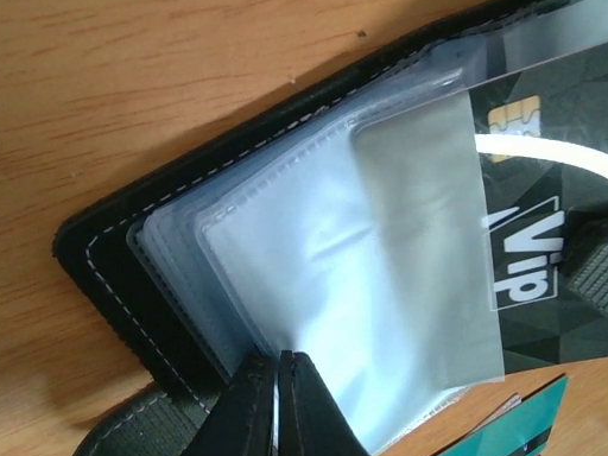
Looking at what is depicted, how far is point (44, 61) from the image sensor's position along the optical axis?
0.06m

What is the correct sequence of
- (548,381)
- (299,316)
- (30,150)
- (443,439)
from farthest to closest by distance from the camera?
(548,381) > (443,439) > (299,316) > (30,150)

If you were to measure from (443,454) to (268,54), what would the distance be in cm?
16.2

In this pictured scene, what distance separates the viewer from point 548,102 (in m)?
0.08

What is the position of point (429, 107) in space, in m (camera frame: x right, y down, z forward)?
(0.021, -0.020, 0.077)

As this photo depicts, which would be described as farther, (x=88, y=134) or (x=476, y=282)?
(x=476, y=282)

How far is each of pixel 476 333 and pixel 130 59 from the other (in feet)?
0.31

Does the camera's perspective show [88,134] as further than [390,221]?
No

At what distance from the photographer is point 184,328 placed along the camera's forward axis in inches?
3.33

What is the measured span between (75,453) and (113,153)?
6.2 cm

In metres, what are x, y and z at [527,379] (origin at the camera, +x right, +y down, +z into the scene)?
(0.085, 0.058, 0.184)

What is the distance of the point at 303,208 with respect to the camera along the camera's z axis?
0.08m

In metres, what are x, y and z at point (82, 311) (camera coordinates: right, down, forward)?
(-0.038, 0.014, 0.078)

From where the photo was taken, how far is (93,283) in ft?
0.24

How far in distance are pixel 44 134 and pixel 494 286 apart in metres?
0.09

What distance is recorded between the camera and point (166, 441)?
97 mm

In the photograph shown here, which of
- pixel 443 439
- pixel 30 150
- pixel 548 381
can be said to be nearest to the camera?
pixel 30 150

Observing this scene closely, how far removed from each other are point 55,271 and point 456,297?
0.08 m

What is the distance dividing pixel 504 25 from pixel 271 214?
2.20 inches

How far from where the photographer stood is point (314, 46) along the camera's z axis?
0.08m

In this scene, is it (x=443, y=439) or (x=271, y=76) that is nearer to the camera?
(x=271, y=76)

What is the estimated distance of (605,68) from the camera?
8.0cm

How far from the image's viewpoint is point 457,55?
0.274 feet
